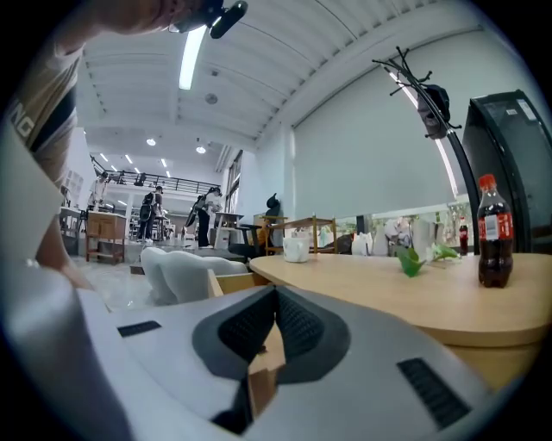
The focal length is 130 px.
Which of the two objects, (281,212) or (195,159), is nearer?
(281,212)

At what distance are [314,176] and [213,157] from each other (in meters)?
7.780

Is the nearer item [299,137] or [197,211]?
[299,137]

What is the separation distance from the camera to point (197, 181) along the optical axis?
711.1 cm

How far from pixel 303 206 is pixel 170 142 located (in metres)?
7.337

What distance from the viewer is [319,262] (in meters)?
0.472

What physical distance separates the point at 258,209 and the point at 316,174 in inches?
54.54

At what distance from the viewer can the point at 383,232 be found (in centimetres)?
77.9

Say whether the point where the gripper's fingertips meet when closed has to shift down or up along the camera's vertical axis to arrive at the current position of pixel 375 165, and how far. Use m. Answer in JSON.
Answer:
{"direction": "up", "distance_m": 0.582}

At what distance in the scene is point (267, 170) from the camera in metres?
2.435

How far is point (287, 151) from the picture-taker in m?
2.062

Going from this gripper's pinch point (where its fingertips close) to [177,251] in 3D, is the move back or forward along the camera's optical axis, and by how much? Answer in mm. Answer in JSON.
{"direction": "forward", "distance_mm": 610}

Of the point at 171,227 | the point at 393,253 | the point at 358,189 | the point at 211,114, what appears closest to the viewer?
the point at 393,253

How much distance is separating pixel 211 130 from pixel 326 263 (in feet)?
11.230

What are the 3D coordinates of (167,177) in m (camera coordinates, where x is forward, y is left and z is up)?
(6.154, 6.553, 2.607)

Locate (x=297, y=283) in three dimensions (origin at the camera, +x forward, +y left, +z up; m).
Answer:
(0.238, -0.039, -0.123)

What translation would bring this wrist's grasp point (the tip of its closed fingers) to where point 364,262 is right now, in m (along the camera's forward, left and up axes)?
(0.320, -0.332, -0.104)

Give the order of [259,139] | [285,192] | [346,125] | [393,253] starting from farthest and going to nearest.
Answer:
[259,139] > [285,192] > [346,125] > [393,253]

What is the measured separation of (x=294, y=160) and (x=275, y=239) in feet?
4.465

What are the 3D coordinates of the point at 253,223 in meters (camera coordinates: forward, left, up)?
(2.723, 0.530, -0.059)

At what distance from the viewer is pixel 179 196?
21.702 feet

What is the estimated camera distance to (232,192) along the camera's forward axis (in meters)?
6.180

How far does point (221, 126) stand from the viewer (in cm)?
247.9

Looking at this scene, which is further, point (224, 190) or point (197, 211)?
point (224, 190)

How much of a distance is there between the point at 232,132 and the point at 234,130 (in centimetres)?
6.8

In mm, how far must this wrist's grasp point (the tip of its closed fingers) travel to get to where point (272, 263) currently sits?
367

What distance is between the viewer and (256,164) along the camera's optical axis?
2998 mm
